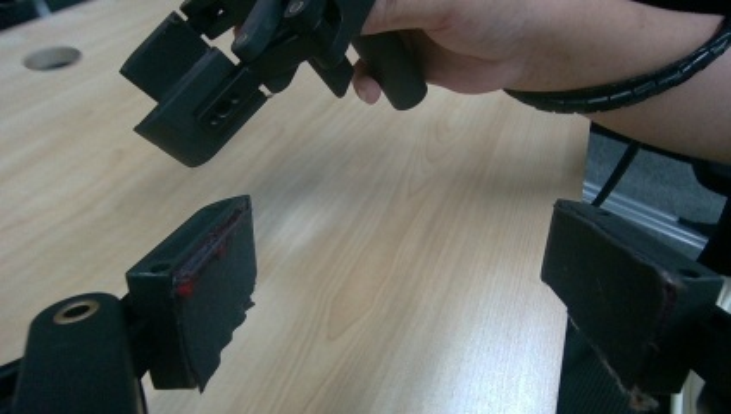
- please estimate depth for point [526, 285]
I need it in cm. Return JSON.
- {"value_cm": 25.0}
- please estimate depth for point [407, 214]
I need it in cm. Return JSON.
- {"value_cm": 28.3}
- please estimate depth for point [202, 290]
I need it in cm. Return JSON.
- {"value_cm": 7.1}
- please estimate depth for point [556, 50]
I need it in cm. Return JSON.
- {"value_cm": 19.5}
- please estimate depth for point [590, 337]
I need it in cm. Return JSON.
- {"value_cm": 8.2}
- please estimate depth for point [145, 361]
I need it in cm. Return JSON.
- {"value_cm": 6.4}
